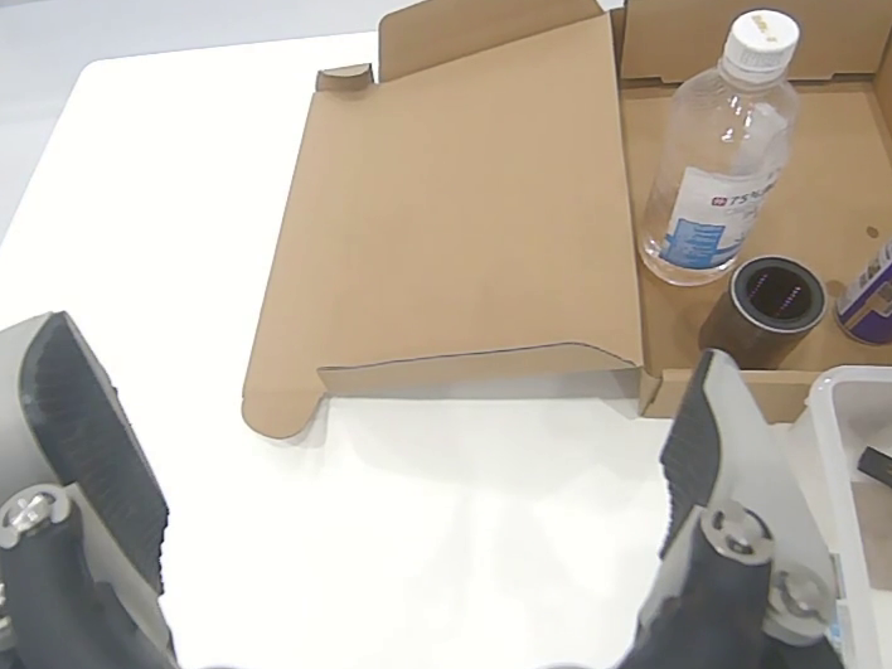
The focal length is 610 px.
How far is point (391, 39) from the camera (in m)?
0.525
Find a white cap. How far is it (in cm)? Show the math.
Position in the image: (764, 38)
Edges: (748, 83), (772, 10)
Apparent span = sqrt((772 - 748)^2 + (83 - 10)^2) = 77 px
Real span ≈ 3.4 cm
Depth = focal length * real span / apparent span = 610 * 3.4 / 77 = 26.9 cm
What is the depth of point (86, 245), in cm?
53.9
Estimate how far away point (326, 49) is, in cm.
60.2
